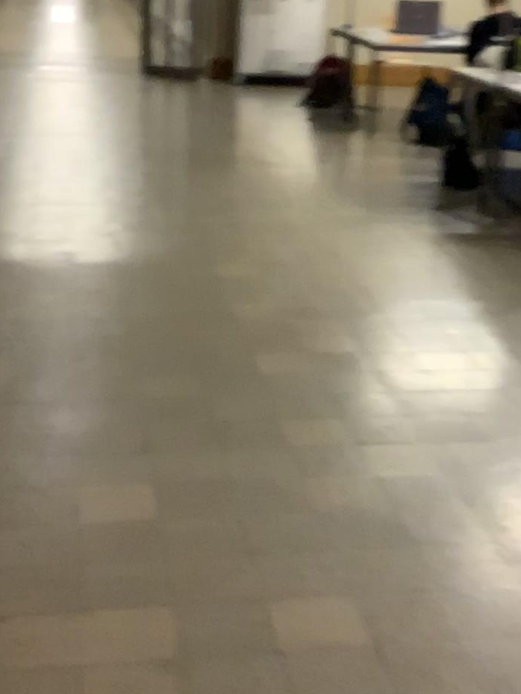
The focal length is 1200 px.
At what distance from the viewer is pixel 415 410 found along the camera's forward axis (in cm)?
373

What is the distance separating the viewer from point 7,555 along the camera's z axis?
2.78m

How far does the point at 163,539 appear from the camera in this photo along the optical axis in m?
2.88

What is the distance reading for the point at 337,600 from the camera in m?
2.66

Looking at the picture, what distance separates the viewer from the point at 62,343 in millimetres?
4106

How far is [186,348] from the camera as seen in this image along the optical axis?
4.12 m

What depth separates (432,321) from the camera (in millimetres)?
4572

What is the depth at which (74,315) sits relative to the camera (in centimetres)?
439

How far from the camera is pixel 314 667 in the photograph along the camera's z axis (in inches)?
95.3
